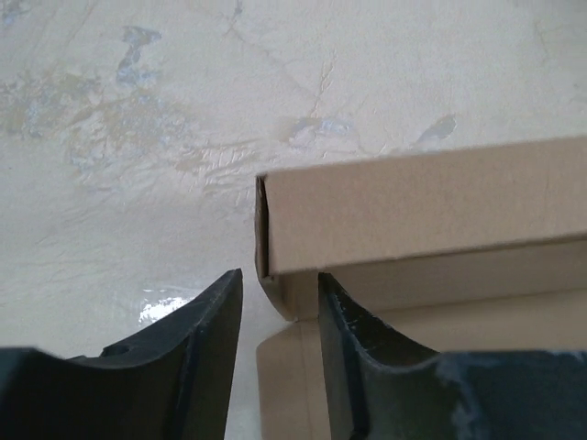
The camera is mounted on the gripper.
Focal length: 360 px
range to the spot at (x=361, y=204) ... 3.7 in
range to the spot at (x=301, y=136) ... 10.0 in
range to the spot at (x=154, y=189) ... 9.6 in
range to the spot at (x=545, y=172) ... 3.7 in
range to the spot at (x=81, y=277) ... 8.9 in
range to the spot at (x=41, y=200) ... 9.6 in
